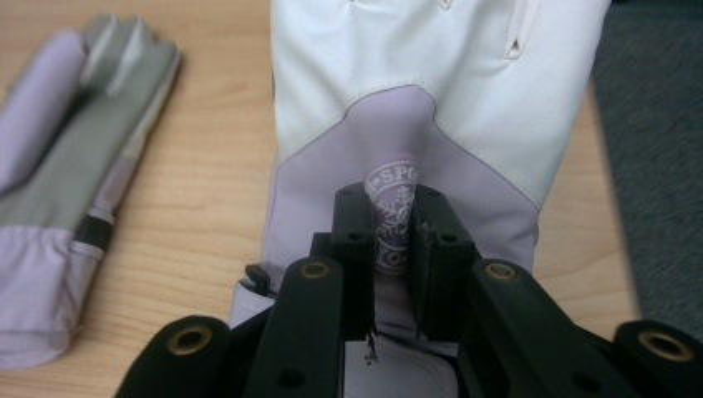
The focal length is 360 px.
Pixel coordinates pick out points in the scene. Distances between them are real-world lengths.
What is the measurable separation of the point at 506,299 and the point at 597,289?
0.469ft

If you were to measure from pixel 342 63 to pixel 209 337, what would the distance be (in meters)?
0.078

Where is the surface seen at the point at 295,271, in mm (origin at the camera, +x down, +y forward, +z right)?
(14, 69, -10)

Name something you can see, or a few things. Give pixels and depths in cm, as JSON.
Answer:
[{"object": "grey glove", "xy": [78, 166], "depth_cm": 20.7}, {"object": "round printed badge", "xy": [392, 206], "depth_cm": 9.2}]

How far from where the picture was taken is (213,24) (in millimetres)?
292

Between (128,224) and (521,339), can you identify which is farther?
(128,224)

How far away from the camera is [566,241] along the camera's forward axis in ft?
0.593

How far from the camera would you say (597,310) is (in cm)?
16.5

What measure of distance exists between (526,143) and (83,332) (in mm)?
233

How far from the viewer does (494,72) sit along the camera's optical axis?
11.8 cm

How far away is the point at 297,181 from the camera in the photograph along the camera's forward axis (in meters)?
0.122

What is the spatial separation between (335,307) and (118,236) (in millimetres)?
209

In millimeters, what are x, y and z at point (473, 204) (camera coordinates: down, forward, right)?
(2, 109, 37)

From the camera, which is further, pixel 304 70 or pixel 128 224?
pixel 128 224

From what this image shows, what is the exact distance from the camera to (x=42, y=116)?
20.7 centimetres

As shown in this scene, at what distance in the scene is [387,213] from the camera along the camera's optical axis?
0.092 meters

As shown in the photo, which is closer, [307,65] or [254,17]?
[307,65]

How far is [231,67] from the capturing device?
267 mm
